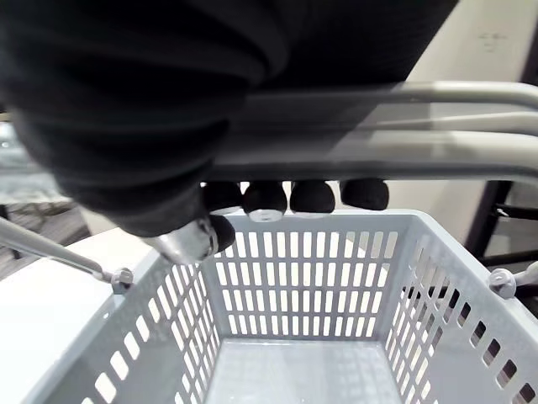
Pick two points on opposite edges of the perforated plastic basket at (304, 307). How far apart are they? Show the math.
Real size ≈ 22.7 cm
Edges: (102, 307), (524, 307)
Size in pixels = 524 − 102 = 422 px
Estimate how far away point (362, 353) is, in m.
0.323
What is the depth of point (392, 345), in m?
0.298
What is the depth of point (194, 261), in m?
0.097
